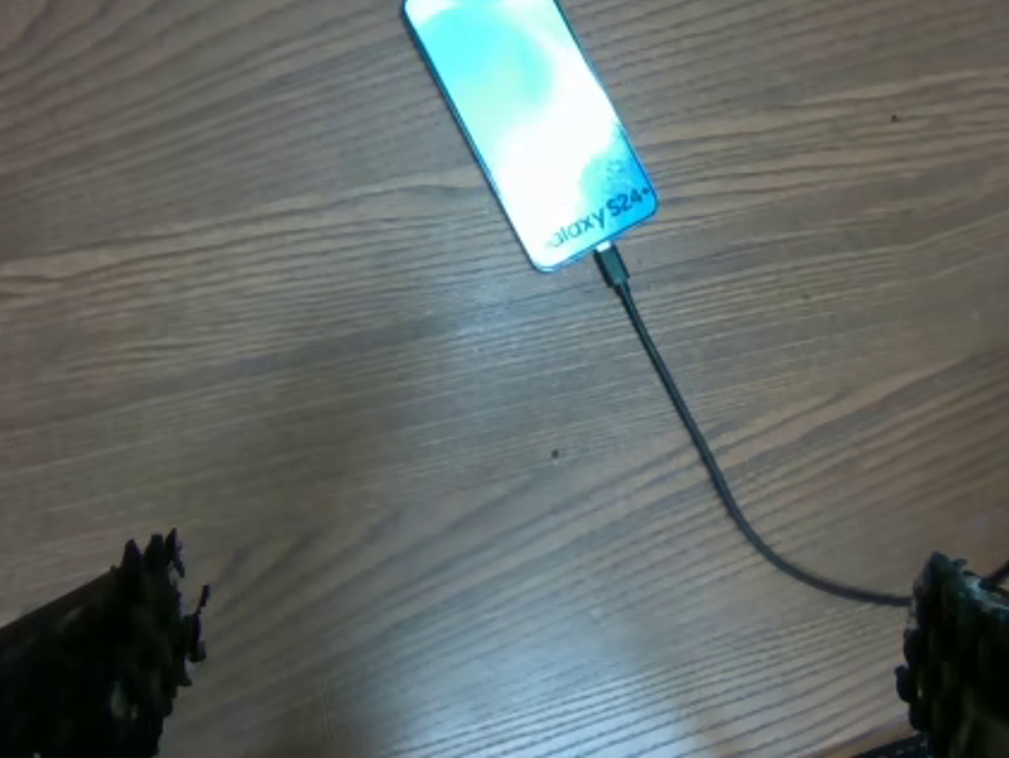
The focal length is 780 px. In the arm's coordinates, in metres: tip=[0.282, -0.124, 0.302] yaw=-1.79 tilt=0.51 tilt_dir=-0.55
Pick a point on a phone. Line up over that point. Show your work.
Phone: at (533, 109)
Where the gripper would land: (441, 404)
Error right in the picture ≈ 0.045 m
Error up in the picture ≈ 0.153 m
Picture right, in the arm's axes = (cos(yaw), sin(yaw)) = (cos(-1.79), sin(-1.79)) = (-0.217, -0.976)
Picture up, in the arm's axes = (-sin(yaw), cos(yaw)) = (0.976, -0.217)
Move = error right × picture right + error up × picture up = 0.045 × (-0.217, -0.976) + 0.153 × (0.976, -0.217) = (0.140, -0.077) m
Target = tip + move = (0.282, -0.124) + (0.140, -0.077) = (0.422, -0.201) m
Length of the move = √(0.140² + (-0.077)²) = 0.160 m
Lined up already (within 0.02 m)? 0.160 ≥ 0.02, so no
